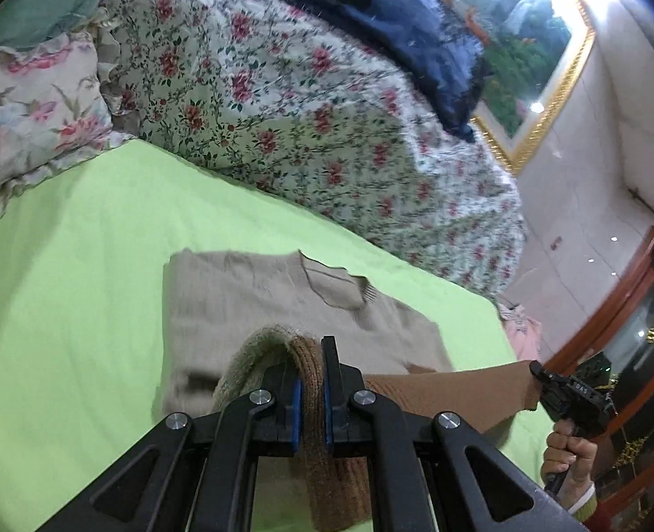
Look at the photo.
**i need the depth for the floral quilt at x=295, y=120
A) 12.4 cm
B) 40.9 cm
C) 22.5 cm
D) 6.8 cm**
B

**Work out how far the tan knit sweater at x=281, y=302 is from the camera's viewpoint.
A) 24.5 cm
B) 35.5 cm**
B

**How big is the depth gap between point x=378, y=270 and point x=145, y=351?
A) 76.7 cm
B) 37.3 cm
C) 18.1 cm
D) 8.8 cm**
B

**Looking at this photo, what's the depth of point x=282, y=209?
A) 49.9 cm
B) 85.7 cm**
A

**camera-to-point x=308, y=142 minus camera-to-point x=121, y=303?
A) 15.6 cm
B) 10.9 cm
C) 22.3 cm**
C

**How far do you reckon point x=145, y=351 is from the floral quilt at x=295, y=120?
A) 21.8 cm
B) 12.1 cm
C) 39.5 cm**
C

